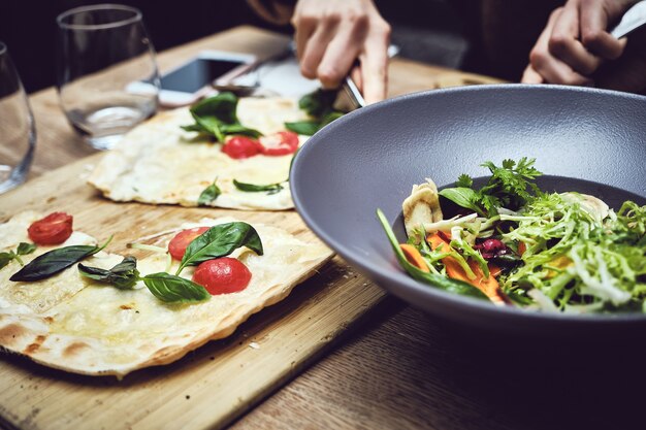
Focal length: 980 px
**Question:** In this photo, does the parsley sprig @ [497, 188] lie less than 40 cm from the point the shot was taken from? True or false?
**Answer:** false

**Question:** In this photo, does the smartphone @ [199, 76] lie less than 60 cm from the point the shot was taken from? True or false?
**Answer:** false

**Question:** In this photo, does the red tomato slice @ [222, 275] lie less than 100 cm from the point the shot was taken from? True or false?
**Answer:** true

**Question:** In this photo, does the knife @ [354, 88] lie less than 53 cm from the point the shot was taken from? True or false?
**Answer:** false

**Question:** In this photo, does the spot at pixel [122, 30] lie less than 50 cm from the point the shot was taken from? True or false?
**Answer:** false

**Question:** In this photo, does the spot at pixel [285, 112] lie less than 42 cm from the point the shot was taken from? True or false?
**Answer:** false

